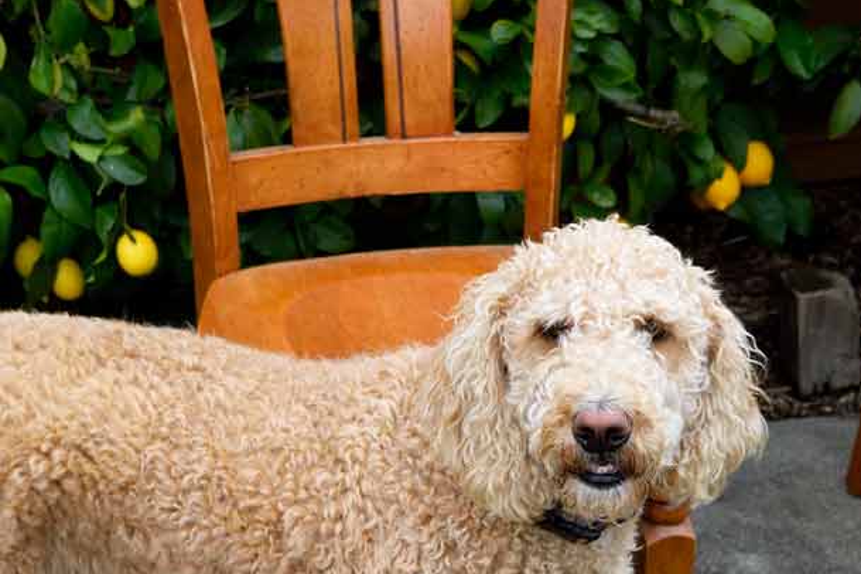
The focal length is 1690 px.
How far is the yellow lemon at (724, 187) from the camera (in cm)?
396.5
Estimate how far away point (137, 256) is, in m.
3.416
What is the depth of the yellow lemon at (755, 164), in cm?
406.6
